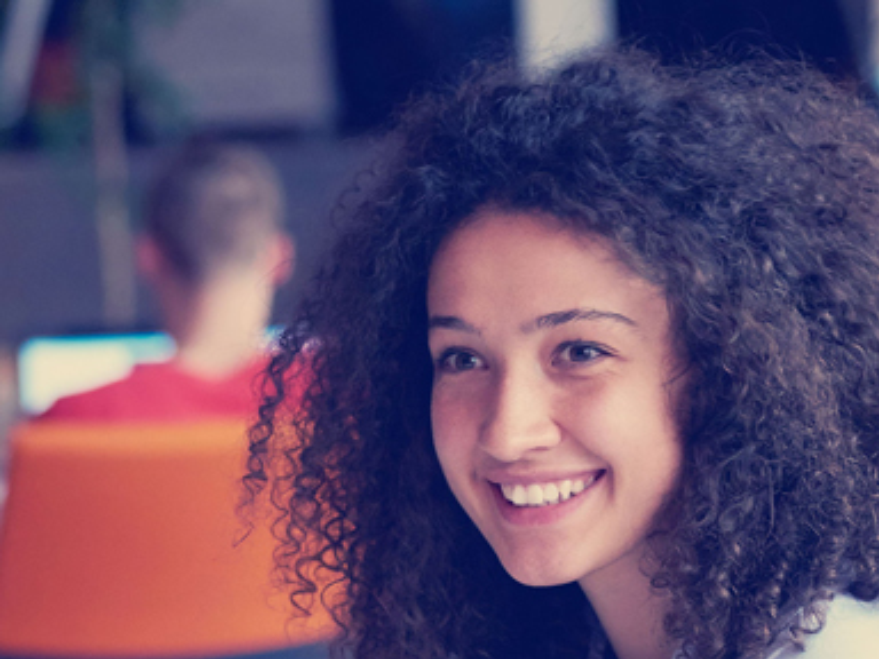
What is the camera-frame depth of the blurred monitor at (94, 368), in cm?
571.7
